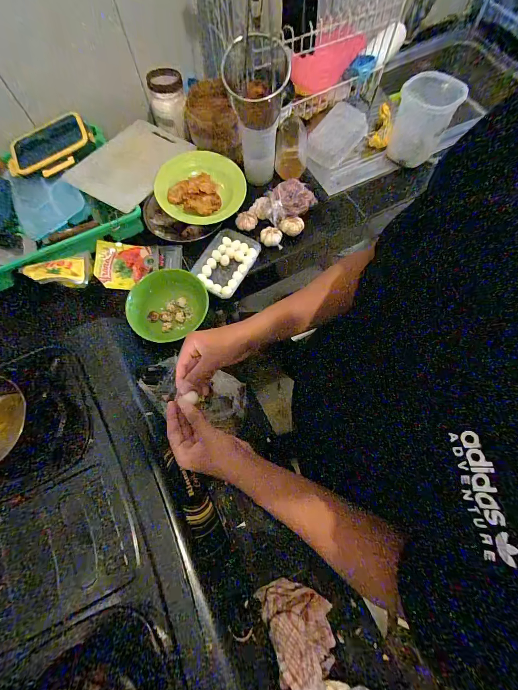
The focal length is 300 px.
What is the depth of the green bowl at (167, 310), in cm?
67.4
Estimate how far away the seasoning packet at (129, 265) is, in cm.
74.8
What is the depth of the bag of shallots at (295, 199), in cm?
74.1
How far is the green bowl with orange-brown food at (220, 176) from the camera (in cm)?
74.2
